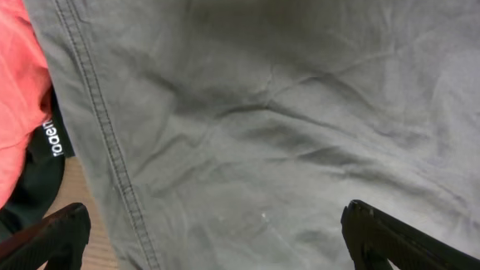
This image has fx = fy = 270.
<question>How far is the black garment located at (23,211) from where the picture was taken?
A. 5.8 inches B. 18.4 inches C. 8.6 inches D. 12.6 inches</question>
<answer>C.</answer>
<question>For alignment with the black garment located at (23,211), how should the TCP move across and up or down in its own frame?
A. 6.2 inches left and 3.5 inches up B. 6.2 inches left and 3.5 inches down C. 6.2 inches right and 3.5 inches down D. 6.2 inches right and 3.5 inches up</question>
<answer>B.</answer>
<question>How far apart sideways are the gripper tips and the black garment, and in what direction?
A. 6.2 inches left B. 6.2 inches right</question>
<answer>A.</answer>
